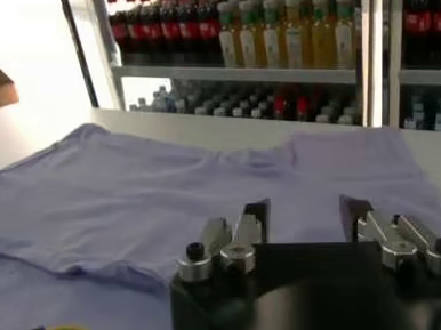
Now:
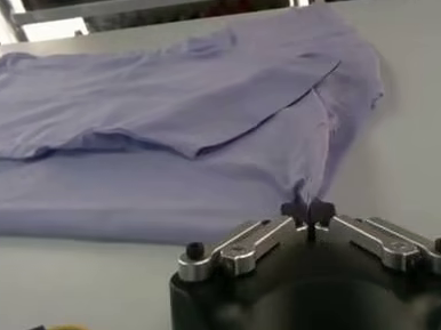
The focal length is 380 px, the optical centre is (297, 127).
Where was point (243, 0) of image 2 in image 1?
[318, 84]
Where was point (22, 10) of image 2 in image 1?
[120, 64]
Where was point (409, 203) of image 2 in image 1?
out of view
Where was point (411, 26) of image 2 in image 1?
out of view
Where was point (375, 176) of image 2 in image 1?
out of view
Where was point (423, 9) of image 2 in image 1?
out of view
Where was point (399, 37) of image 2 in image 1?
out of view
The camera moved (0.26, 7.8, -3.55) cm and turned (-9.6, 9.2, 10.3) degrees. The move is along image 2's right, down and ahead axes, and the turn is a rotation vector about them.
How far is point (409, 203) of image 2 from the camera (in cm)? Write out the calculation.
Same point in image 1: out of view, so can't triangulate
Depth ≈ 23.8 cm
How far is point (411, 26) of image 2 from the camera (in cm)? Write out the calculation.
Same point in image 1: out of view, so can't triangulate
Depth ≈ 44.5 cm
